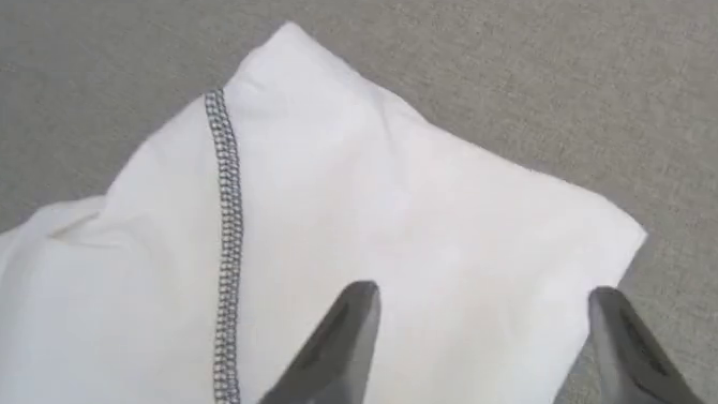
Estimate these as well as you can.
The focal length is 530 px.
pixel (88, 51) ↔ pixel (145, 234) distance (millimetres): 135
distance camera to pixel (145, 234) (millimetres): 191
closest between pixel (449, 295) and pixel (653, 76): pixel (449, 295)
